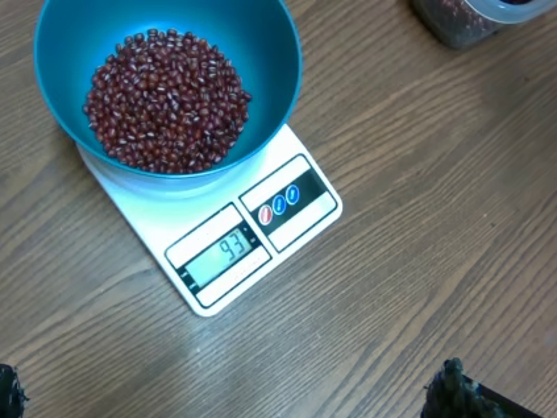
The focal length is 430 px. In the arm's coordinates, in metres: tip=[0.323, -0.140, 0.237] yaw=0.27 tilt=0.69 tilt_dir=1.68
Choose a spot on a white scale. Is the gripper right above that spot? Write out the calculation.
White scale: pixel (221, 226)
Going straight down, the gripper lands at: (187, 351)
Error right in the image ≈ 0.023 m
Error up in the image ≈ 0.094 m
Image right, in the arm's axes = (cos(yaw), sin(yaw)) = (cos(0.27), sin(0.27)) = (0.964, 0.267)
Image up, in the arm's axes = (-sin(yaw), cos(yaw)) = (-0.267, 0.964)
Move = error right × image right + error up × image up = 0.023 × (0.964, 0.267) + 0.094 × (-0.267, 0.964) = (-0.003, 0.097) m
New position = tip + move = (0.323, -0.140) + (-0.003, 0.097) = (0.320, -0.043) m
Distance to move = √((-0.003)² + 0.097²) = 0.097 m
Lined up (within 0.02 m)? 0.097 ≥ 0.02, so no
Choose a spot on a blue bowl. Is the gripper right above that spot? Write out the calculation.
Blue bowl: pixel (84, 25)
Going straight down, the gripper lands at: (187, 351)
Error right in the image ≈ -0.080 m
Error up in the image ≈ 0.218 m
Image right, in the arm's axes = (cos(yaw), sin(yaw)) = (cos(0.27), sin(0.27)) = (0.964, 0.267)
Image up, in the arm's axes = (-sin(yaw), cos(yaw)) = (-0.267, 0.964)
Move = error right × image right + error up × image up = -0.080 × (0.964, 0.267) + 0.218 × (-0.267, 0.964) = (-0.135, 0.189) m
New position = tip + move = (0.323, -0.140) + (-0.135, 0.189) = (0.188, 0.049) m
Distance to move = √((-0.135)² + 0.189²) = 0.232 m
Lined up (within 0.02 m)? 0.232 ≥ 0.02, so no
